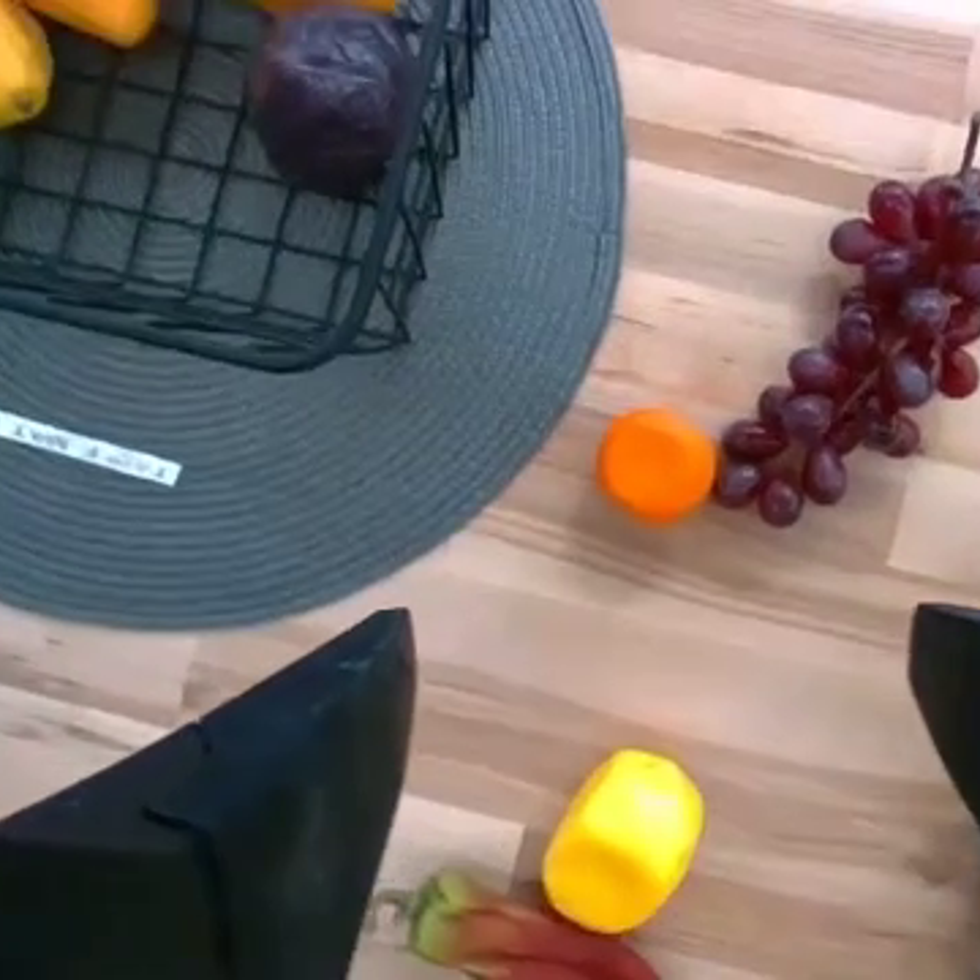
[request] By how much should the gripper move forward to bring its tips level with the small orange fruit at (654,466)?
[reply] About 20.9 centimetres.
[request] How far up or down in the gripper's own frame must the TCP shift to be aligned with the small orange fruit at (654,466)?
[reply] Down 4.9 centimetres.
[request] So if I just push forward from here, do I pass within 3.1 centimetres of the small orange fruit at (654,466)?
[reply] Nope
